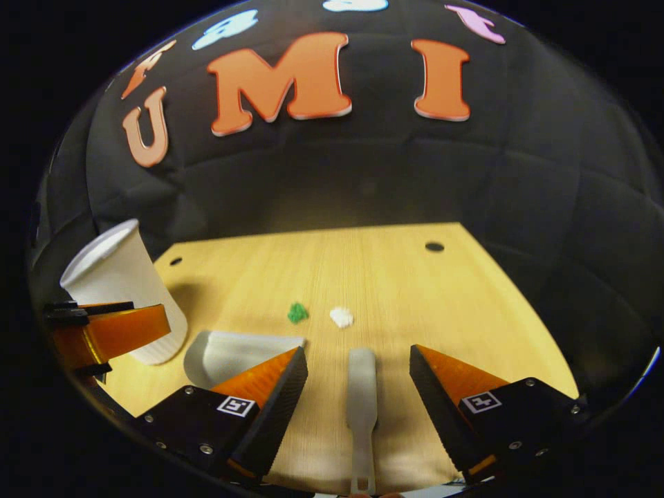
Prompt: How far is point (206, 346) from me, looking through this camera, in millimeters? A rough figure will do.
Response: 266 millimetres

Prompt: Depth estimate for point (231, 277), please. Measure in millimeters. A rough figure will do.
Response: 472 millimetres

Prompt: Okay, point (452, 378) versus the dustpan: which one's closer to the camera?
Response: point (452, 378)

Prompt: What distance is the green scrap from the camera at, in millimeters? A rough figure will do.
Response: 349 millimetres

